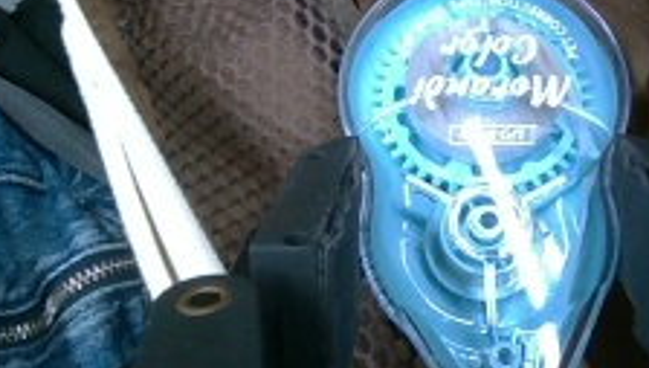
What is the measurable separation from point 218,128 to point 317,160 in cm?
4.5

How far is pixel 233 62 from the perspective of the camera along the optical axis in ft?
0.428

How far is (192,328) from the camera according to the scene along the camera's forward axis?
0.066 meters

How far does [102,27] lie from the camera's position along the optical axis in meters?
0.116

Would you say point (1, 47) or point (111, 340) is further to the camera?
point (1, 47)

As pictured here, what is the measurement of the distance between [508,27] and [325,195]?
4.0 cm

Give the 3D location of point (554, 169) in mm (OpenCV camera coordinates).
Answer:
(34, -2, 89)

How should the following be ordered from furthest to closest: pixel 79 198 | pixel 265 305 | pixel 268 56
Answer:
pixel 79 198 → pixel 268 56 → pixel 265 305

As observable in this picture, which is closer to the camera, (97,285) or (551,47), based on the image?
(551,47)

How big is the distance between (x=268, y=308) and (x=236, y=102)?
6.4 cm

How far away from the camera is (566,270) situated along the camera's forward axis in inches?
3.41

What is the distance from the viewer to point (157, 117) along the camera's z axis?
5.12 inches

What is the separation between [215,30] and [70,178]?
145 mm

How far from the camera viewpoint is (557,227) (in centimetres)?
8.8

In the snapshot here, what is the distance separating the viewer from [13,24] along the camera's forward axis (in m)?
0.309

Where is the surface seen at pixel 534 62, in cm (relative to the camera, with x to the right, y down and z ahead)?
(3.2, -1.9, 9.2)

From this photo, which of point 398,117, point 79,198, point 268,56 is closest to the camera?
point 398,117

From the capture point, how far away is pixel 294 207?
0.260 ft

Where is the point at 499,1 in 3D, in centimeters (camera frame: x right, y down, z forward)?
(2.8, -2.9, 9.6)

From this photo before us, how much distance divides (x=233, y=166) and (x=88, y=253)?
112mm

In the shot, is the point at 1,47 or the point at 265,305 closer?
the point at 265,305

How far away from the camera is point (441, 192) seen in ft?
0.301

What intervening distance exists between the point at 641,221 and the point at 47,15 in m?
0.290
